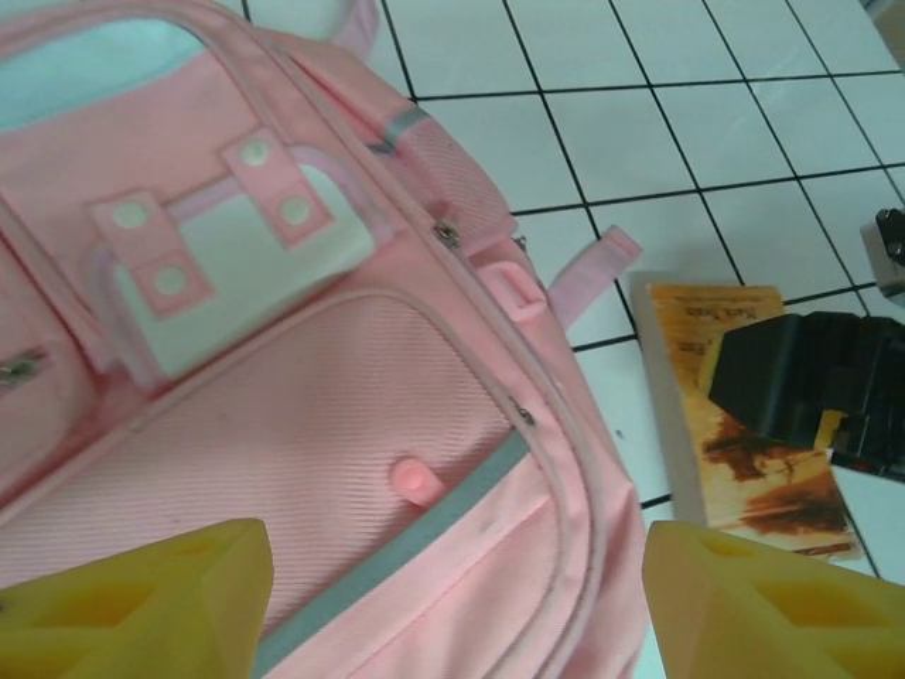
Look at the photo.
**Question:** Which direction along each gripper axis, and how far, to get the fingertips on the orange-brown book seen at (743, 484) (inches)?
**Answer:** 7 inches right, 6 inches down and 7 inches forward

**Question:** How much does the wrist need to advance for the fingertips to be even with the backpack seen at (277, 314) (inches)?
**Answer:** 5 inches

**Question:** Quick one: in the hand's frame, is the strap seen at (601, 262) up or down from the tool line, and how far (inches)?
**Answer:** 2 inches down

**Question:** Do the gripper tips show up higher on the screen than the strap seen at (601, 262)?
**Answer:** no

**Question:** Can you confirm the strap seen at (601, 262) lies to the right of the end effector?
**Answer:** yes

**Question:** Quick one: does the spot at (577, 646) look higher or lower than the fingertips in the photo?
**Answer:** lower

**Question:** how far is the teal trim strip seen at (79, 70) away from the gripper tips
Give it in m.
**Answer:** 0.27 meters

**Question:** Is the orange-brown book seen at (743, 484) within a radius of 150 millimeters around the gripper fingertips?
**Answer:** no

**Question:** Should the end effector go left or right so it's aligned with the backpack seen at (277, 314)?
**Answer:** left

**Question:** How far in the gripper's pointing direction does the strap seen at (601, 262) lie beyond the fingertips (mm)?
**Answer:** 293 millimeters

